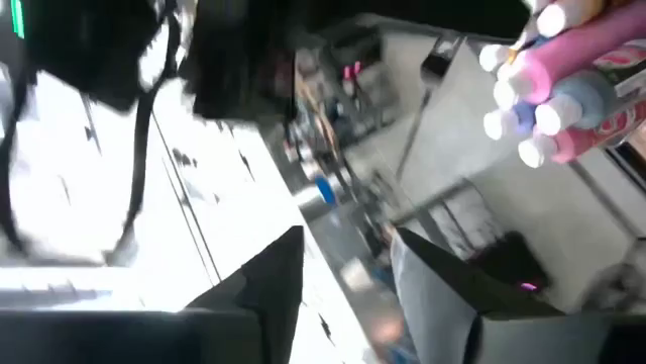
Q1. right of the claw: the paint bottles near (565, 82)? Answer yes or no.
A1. Yes

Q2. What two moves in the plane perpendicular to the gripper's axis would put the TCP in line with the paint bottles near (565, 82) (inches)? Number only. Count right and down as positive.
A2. 7.7, -1.7

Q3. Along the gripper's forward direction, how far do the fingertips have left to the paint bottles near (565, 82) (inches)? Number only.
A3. 7.7

